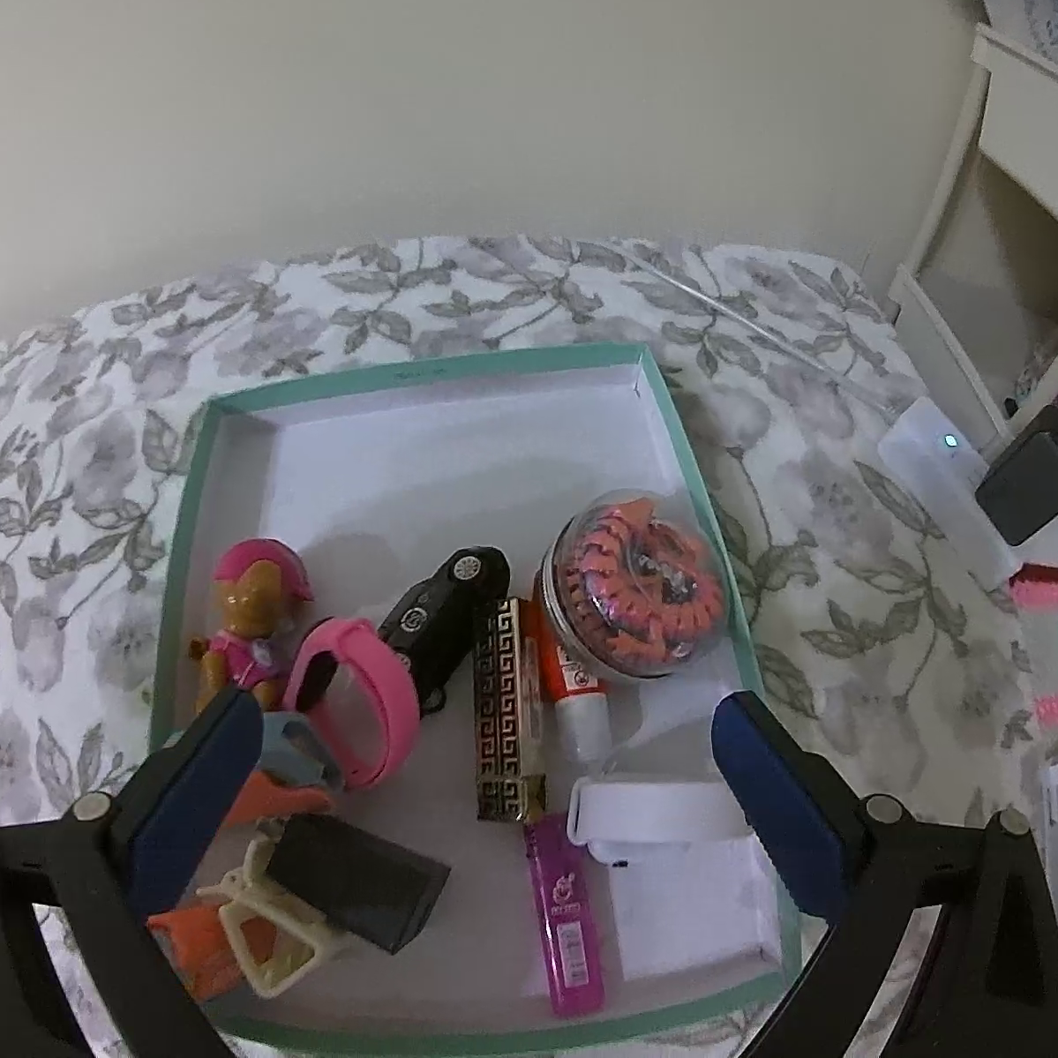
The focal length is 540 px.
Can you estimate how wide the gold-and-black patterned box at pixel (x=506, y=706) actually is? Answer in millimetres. About 24 mm, judging by the image.
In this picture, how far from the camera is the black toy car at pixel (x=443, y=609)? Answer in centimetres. It's about 19 cm away.
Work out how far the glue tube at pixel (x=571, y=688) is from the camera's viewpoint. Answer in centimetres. About 19 cm from the camera.
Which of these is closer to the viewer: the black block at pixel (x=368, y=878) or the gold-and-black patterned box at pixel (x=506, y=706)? The nearer one is the black block.
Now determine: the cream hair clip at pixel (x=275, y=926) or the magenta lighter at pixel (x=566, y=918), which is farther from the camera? The magenta lighter is the more distant one.
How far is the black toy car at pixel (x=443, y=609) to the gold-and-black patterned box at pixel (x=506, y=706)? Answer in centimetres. Straight line: 4 cm.
